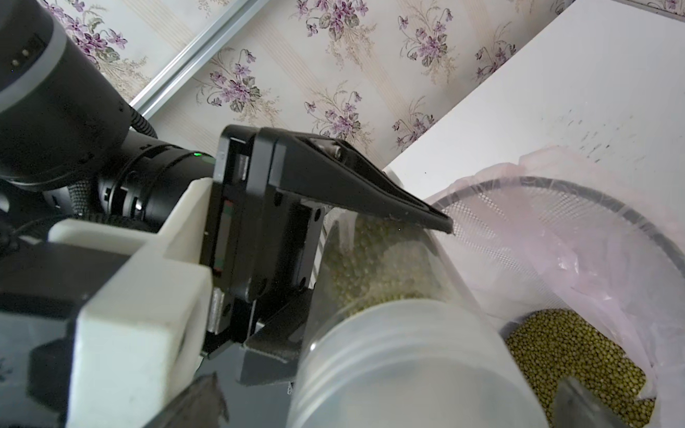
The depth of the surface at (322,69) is 25in.
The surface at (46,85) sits 5in from the camera.
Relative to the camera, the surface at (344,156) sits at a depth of 7in.
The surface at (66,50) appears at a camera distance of 6in.
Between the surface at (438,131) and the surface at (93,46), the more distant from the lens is the surface at (438,131).
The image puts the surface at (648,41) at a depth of 20in.
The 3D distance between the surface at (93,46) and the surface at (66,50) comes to 19in.
